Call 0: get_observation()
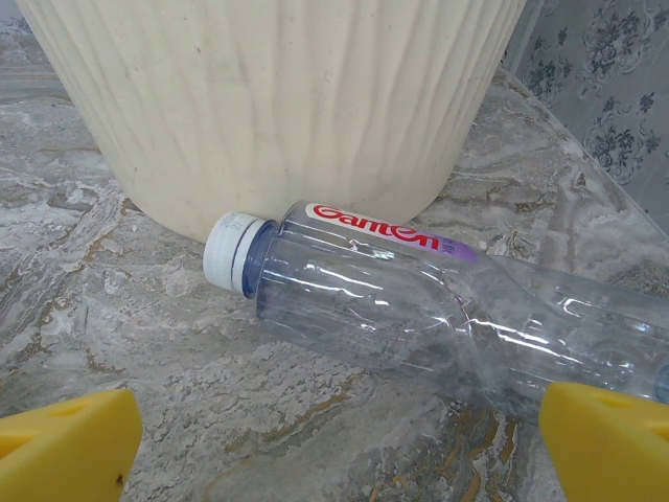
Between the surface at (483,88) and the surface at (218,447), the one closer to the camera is the surface at (218,447).
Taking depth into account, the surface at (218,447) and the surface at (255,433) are 14 mm apart.
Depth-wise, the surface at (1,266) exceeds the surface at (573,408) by 109 mm.
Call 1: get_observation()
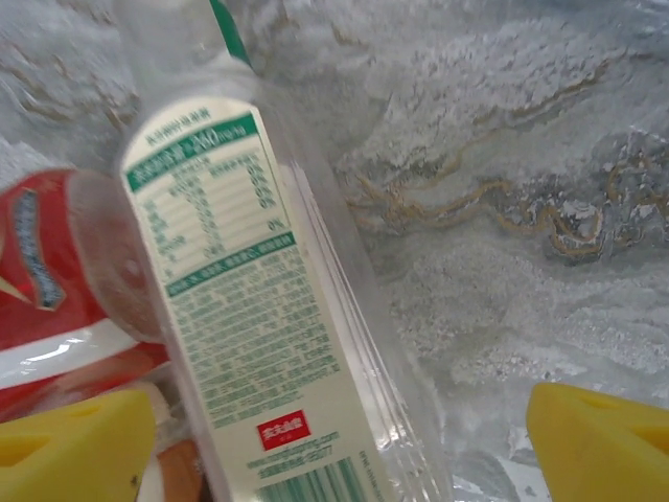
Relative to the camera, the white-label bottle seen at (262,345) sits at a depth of 100 mm.
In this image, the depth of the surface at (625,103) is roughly 153 mm.
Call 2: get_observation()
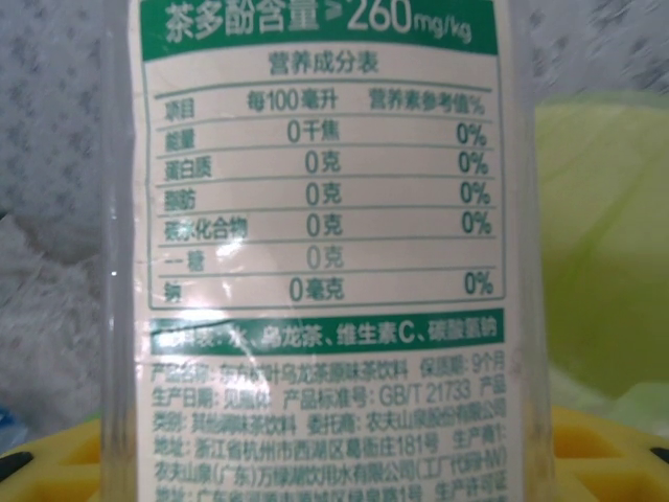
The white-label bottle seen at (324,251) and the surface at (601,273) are 440 mm apart.
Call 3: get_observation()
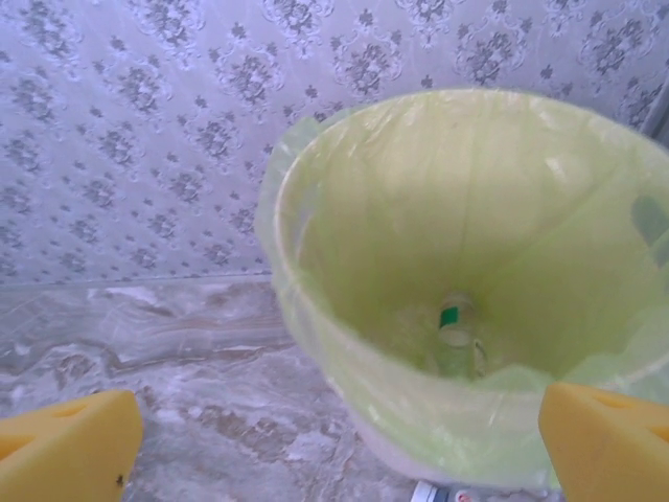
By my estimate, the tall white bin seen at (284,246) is 247 mm from the camera.
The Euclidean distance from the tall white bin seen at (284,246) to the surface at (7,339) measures 572 mm.
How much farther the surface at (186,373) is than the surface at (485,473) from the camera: 322 mm.
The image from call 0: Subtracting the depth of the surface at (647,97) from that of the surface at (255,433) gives -152 mm.
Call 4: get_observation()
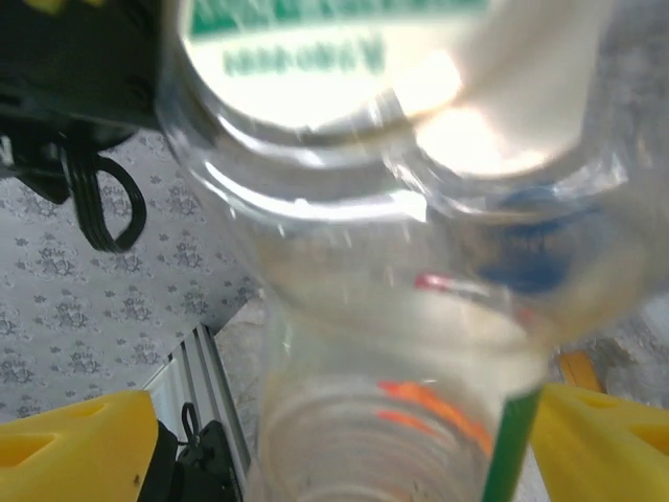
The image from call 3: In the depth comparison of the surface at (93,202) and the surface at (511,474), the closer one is the surface at (511,474).
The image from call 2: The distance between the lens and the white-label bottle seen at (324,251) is 55 mm.
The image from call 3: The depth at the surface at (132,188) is 511 mm.
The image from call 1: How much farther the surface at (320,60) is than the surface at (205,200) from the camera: 65 mm.
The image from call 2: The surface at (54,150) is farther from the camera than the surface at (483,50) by 558 mm.
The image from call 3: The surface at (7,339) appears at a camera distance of 584 mm.
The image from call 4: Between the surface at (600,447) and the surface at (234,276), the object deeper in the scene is the surface at (234,276).
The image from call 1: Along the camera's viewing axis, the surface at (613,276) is 149 mm out.
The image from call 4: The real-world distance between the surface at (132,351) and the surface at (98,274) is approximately 147 mm.
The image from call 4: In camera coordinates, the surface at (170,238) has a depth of 605 mm.
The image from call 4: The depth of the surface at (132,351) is 651 mm.
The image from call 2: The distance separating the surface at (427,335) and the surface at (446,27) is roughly 47 mm.
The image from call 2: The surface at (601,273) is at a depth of 404 mm.
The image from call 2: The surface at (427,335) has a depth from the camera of 56 mm.
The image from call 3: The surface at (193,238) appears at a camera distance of 578 mm.
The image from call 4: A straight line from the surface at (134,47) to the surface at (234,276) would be 617 mm long.
